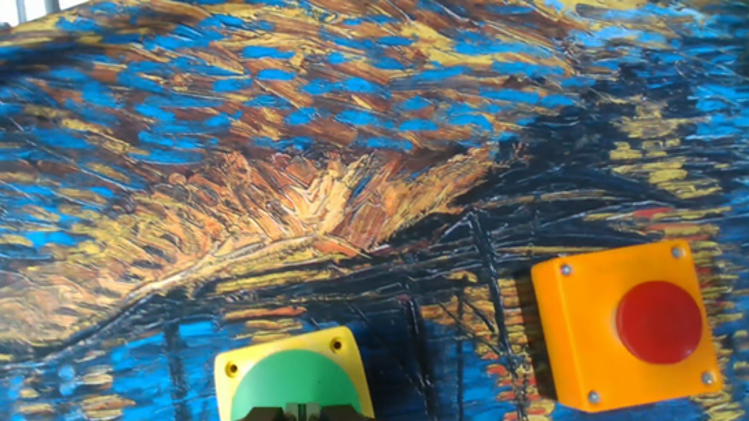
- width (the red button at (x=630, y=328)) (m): 0.040
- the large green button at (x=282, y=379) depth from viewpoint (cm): 28.1
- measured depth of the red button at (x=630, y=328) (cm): 28.9
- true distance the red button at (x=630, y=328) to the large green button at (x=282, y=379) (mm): 162
